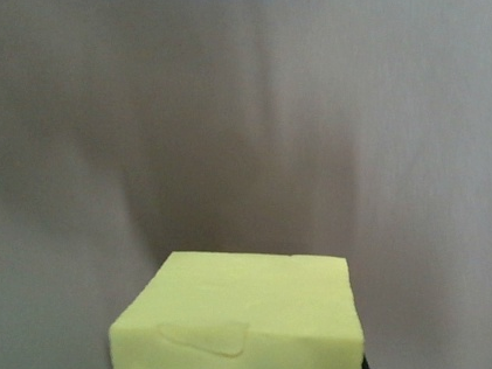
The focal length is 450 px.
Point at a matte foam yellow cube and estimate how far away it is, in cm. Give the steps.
Location: (236, 352)
Opposite edges: (113, 363), (360, 363)
Size in the image = 360 − 113 = 247 px
Physical size ≈ 5.9 cm
Depth = focal length × physical size / size in the image = 450 × 5.9 / 247 = 10.7 cm
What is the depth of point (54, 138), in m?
0.19
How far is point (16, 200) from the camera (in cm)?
19.7
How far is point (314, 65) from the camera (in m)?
0.17
